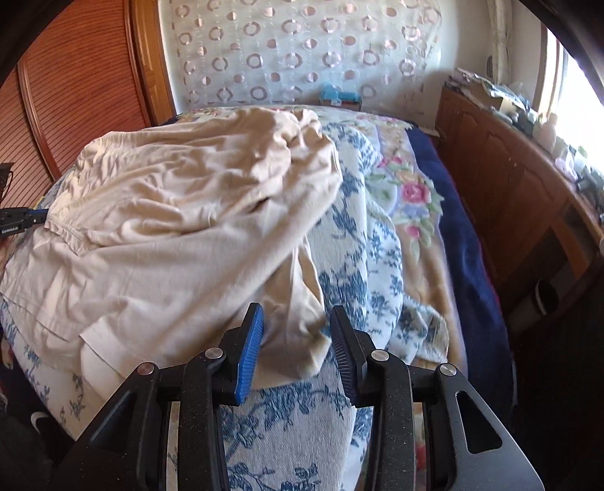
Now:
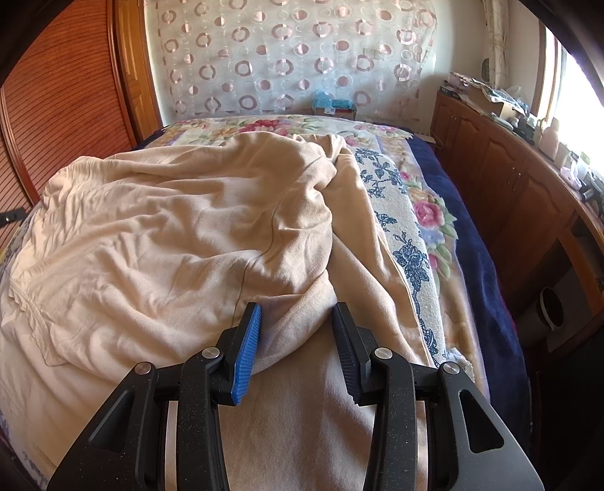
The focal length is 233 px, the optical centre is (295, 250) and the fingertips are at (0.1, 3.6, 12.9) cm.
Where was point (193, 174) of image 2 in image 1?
[206, 136]
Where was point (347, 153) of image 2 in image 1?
[317, 124]
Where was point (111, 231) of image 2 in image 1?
[143, 173]
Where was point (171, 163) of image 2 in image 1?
[190, 130]
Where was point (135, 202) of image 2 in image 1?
[162, 155]
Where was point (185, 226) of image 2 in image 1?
[198, 163]
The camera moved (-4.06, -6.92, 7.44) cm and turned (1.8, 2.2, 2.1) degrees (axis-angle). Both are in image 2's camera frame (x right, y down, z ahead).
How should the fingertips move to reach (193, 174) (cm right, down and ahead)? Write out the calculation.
Match in image 1: (206, 136)
Lens distortion: too large to triangulate
Depth ≈ 19.5 cm
Right of the camera ≈ -9.6 cm
Down from the camera ≈ -7.2 cm
Offset = (right, down, depth) - fingertips = (-9.6, -7.2, 19.5) - (0.1, 3.6, 12.9) = (-9.7, -10.8, 6.6) cm
Between the fingers? no
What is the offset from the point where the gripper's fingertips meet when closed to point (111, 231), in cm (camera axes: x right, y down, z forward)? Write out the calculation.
Match in image 1: (143, 173)
Lens distortion: too large to triangulate
Depth ≈ 17.4 cm
Right of the camera ≈ -18.0 cm
Down from the camera ≈ -1.9 cm
Offset = (right, down, depth) - fingertips = (-18.0, -1.9, 17.4) - (0.1, 3.6, 12.9) = (-18.1, -5.5, 4.5) cm
Between the fingers? no
